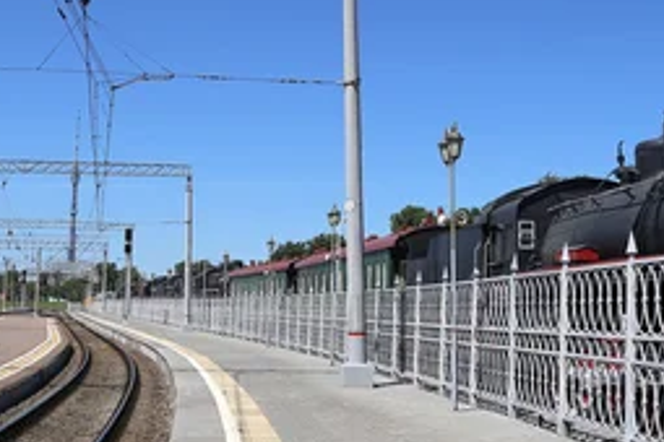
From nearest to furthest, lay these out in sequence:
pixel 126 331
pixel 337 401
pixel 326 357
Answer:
1. pixel 337 401
2. pixel 326 357
3. pixel 126 331

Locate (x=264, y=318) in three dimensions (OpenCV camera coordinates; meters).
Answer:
(-2.10, 3.04, 34.31)

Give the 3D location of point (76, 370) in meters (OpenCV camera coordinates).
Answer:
(-5.85, 3.43, 25.39)

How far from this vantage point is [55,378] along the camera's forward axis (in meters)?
23.4

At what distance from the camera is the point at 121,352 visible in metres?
33.5

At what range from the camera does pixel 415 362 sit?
1781cm

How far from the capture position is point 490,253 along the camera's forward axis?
54.9 feet

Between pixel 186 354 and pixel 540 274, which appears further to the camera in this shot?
pixel 186 354

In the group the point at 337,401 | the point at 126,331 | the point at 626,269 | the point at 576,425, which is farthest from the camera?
the point at 126,331

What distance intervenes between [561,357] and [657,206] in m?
2.37

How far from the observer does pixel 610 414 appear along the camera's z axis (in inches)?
391

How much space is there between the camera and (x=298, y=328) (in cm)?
2892

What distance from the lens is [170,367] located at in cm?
2463

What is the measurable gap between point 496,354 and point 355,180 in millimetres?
6154

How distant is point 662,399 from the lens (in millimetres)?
9093

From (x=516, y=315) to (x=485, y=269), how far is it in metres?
4.58

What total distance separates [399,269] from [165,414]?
28.6 ft

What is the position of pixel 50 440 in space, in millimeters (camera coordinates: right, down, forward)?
(-3553, 2779, 14053)

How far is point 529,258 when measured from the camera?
1513 cm

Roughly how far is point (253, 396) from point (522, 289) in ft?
19.8

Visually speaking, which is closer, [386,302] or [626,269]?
[626,269]

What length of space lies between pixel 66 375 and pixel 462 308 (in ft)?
41.1
